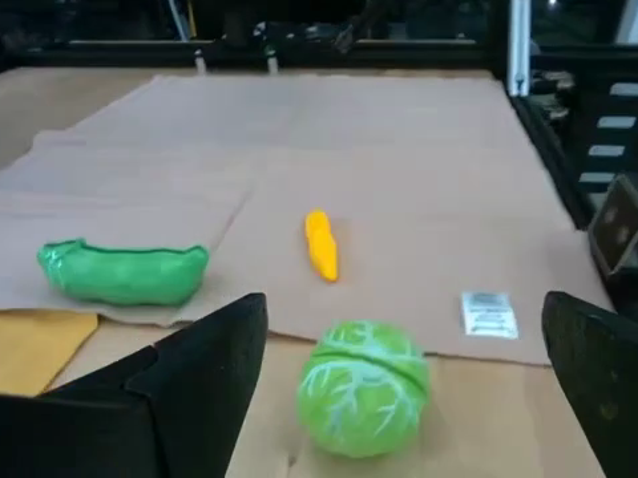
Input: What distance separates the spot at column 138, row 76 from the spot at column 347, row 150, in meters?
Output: Around 0.39 m.
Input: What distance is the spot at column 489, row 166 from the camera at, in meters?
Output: The depth is 0.34 m.
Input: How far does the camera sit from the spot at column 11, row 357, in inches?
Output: Around 9 in.
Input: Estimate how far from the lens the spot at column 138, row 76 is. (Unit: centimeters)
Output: About 62 cm from the camera.
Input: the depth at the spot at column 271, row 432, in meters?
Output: Its depth is about 0.17 m.
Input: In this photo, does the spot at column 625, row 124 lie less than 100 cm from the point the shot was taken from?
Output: Yes.
